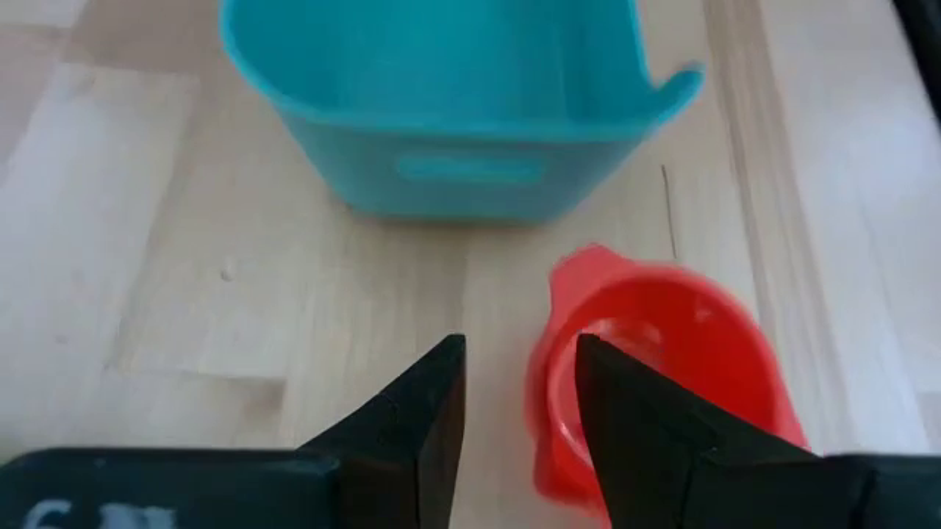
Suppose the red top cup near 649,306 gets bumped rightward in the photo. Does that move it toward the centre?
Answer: no
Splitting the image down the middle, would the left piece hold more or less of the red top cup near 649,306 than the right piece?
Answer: less
